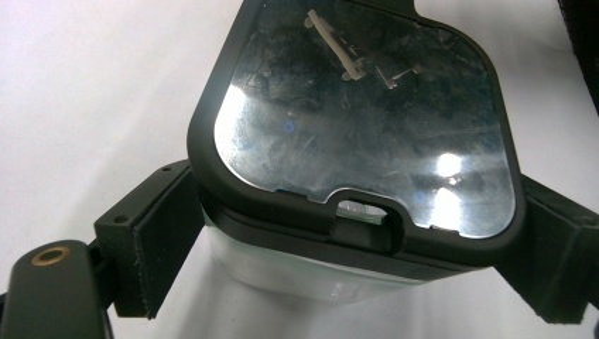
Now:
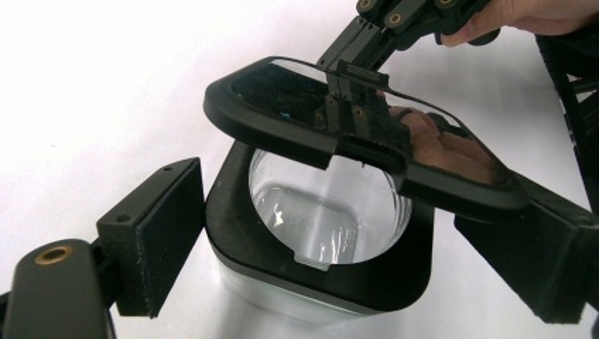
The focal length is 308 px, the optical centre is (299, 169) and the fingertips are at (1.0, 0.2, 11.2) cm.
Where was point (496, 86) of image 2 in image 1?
[513, 48]
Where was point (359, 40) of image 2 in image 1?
out of view
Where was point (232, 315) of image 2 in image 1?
[232, 310]
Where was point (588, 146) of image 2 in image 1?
out of view
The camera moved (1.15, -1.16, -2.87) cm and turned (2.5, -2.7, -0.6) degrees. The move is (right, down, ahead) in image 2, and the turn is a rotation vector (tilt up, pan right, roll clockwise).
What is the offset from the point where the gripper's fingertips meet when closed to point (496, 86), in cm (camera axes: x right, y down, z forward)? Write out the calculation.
Match in image 1: (513, 48)
Lens distortion: small
With the camera's turn undone = (513, 48) rotated by (-2.5, 2.7, 0.6) degrees = (533, 62)
Shift in x = 533 - 496 = 37 px
Pixels from centre = 533 - 299 = 234 px
Depth = (focal length * move right - pixels from centre * move ahead) / shift = (308 * 1.15 - 234 * (-2.87)) / 37 = (354.2 - (-671.58)) / 37 = 1025.78 / 37 = 27.7 cm
Right of the camera ≈ 17.9 cm
Down from the camera ≈ -7.6 cm
Offset = (right, down, depth) - fingertips = (17.9, -7.6, 27.7) - (1.0, 0.2, 11.2) = (16.9, -7.8, 16.5) cm
If I closed now, would that point be between the fingertips? no
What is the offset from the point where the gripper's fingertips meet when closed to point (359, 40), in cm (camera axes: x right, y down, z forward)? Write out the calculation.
Match in image 1: out of view, so can't triangulate
Depth ≈ 15.2 cm
Right of the camera = (x - centre x) * depth / focal length = (359 - 299) * 15.2 / 308 = 3.0 cm
Down from the camera = (y - centre y) * depth / focal length = (40 - 169) * 15.2 / 308 = -6.4 cm
Offset = (right, down, depth) - fingertips = (3.0, -6.4, 15.2) - (1.0, 0.2, 11.2) = (2.0, -6.6, 4.0) cm
If I closed now, would that point be between the fingertips? no
